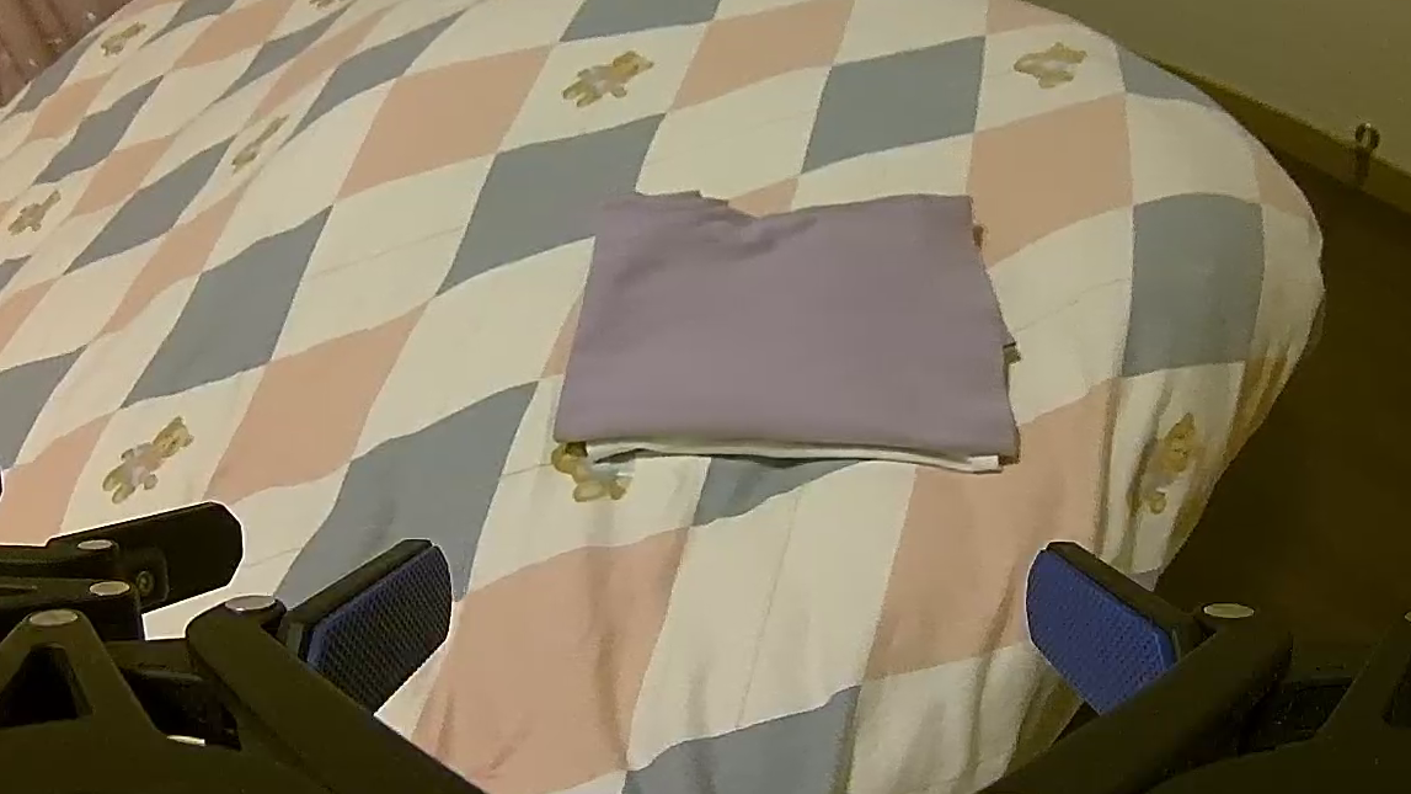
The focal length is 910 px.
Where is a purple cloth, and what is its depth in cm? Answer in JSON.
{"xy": [846, 323], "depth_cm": 55.3}
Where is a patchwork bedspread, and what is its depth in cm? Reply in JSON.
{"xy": [265, 256], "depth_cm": 68.1}
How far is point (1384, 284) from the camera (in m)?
1.284
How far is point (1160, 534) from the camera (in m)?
0.527
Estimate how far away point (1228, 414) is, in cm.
56.0
